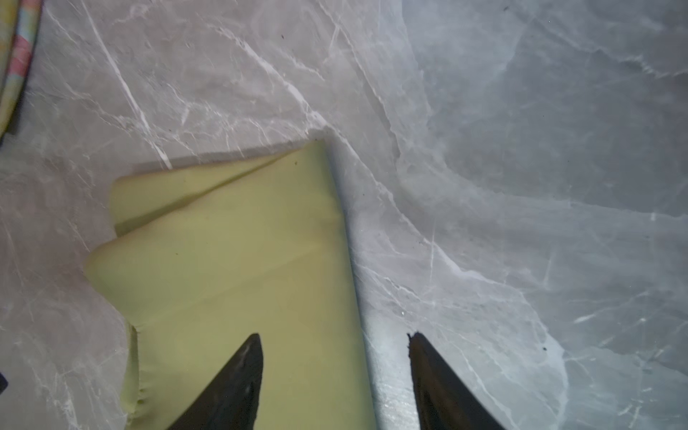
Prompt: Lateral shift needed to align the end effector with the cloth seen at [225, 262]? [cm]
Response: Left by 8.7 cm.

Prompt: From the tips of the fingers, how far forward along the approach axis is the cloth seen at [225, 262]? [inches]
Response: 3.4 in.

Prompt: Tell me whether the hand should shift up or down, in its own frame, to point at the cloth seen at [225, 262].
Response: Down.

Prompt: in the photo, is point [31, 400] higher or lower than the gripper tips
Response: Lower.

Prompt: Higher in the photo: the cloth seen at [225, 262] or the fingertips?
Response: The cloth seen at [225, 262].

